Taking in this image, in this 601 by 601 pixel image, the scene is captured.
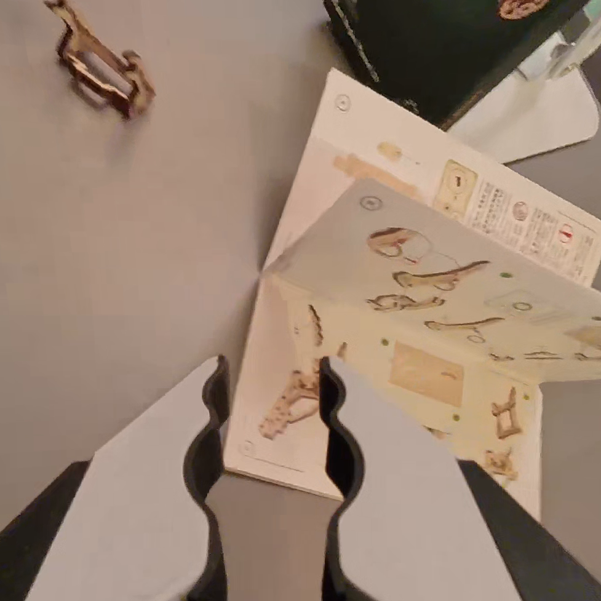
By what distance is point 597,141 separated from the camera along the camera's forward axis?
1.315 ft

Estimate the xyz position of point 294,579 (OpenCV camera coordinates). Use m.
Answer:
(-0.002, 0.108, 0.171)

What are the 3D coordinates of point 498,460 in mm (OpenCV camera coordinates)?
(98, 82, 238)

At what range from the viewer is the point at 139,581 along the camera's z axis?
0.06 m

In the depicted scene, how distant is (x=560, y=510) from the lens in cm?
24.2

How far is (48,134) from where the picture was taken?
0.21 metres

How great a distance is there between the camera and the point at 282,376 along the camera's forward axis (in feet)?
0.68

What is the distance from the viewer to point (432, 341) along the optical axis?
0.25m

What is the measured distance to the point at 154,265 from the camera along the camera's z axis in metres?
0.20

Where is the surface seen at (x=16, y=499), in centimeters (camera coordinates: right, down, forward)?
(-9.2, 6.6, 14.6)

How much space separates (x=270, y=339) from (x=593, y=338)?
12.8cm

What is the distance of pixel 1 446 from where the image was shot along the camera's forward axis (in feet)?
0.50

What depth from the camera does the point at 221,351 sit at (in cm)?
20.1
